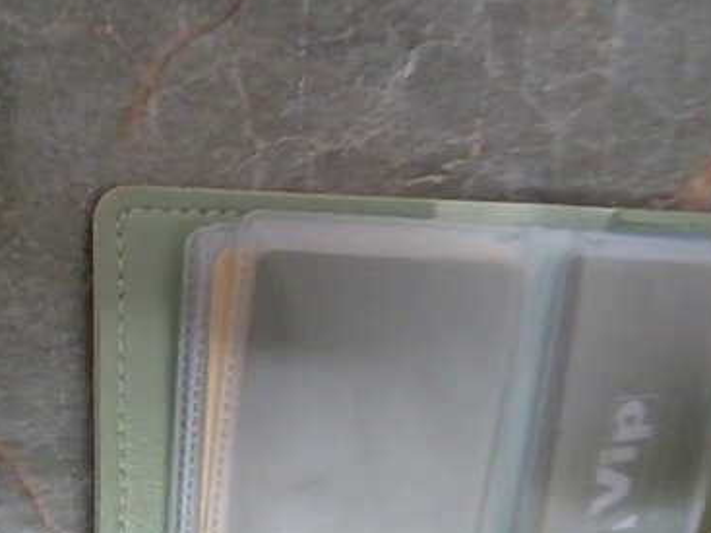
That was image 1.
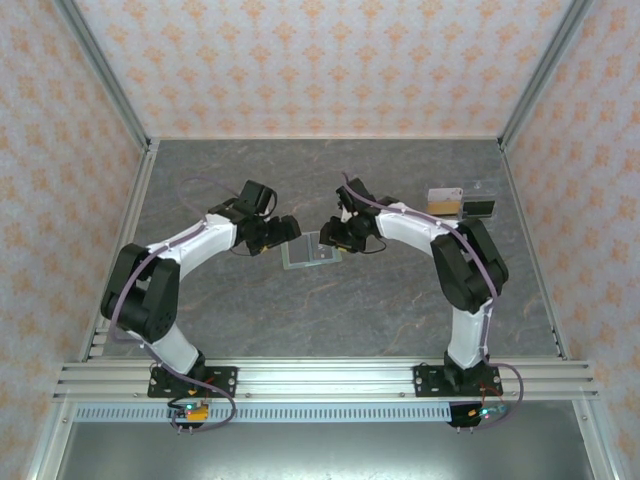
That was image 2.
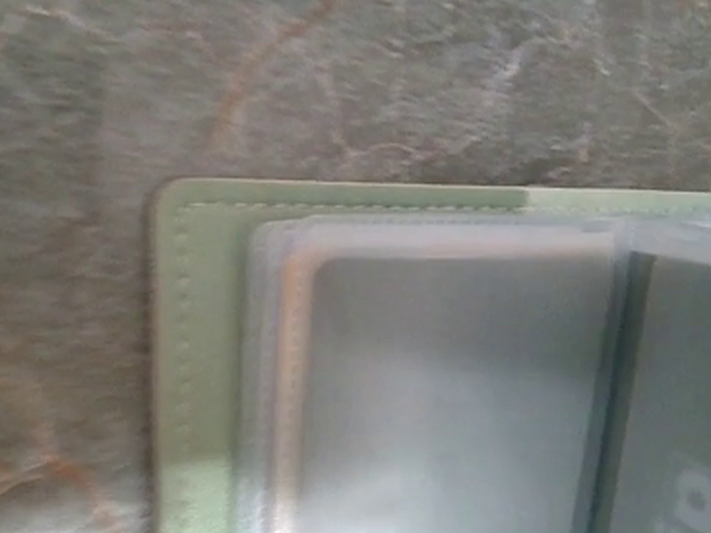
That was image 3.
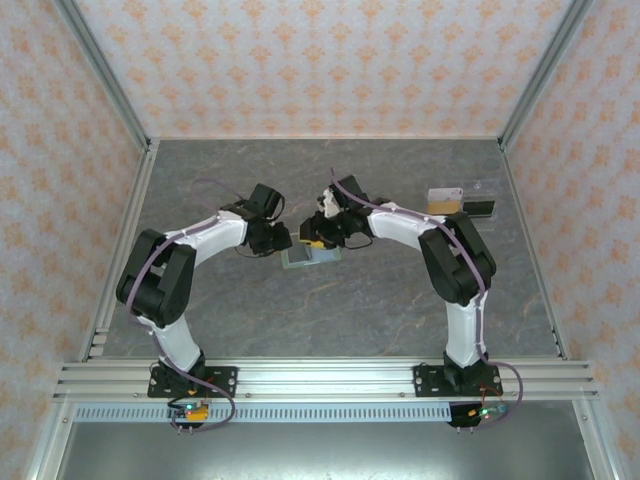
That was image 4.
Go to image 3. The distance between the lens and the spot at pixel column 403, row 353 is one hundred twenty-two millimetres.
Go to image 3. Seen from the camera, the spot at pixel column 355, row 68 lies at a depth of one hundred thirteen millimetres.
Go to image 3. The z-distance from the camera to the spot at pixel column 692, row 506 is one hundred thirty-four millimetres.
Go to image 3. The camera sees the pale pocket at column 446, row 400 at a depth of one hundred twenty-seven millimetres.
